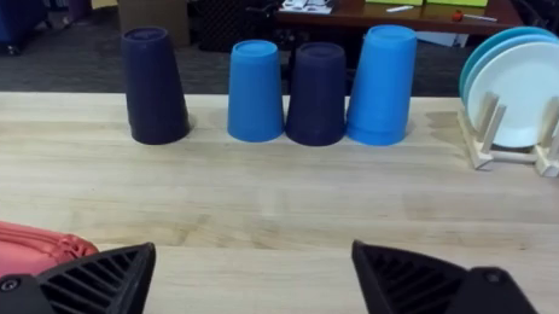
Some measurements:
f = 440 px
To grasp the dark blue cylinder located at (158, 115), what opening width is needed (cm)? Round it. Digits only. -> 6
